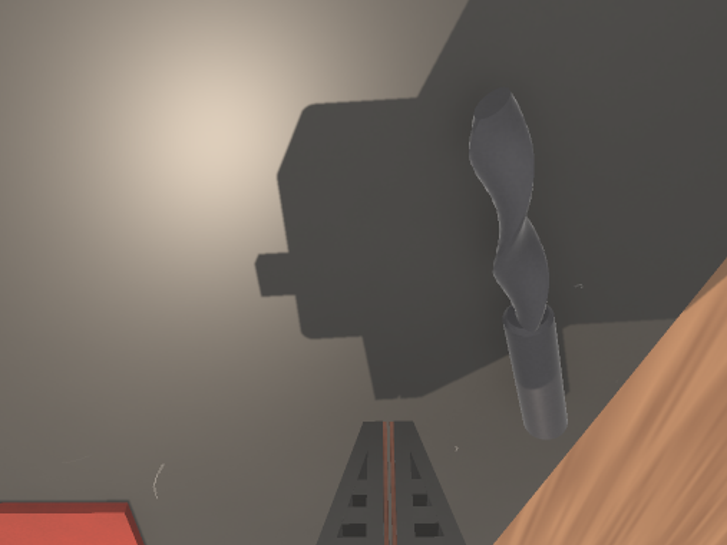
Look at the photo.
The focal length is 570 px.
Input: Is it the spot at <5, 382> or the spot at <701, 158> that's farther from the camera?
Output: spot at <5, 382>
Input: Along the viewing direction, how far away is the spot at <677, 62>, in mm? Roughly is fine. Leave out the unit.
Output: 91
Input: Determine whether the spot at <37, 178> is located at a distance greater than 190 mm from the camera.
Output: Nope.
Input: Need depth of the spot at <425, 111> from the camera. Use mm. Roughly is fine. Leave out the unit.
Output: 95
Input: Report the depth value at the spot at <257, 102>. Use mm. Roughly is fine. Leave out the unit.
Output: 94
